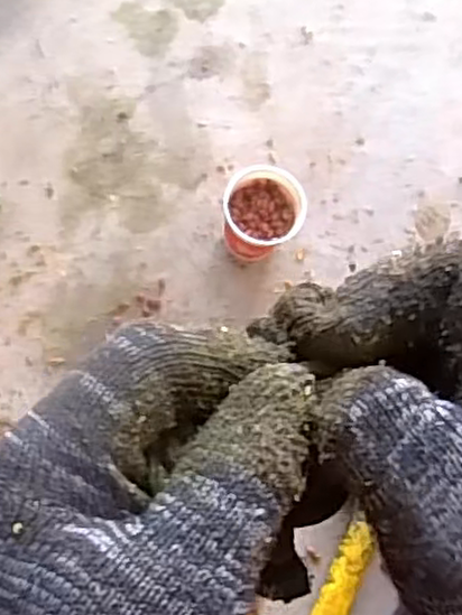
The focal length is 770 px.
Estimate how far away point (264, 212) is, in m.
0.71
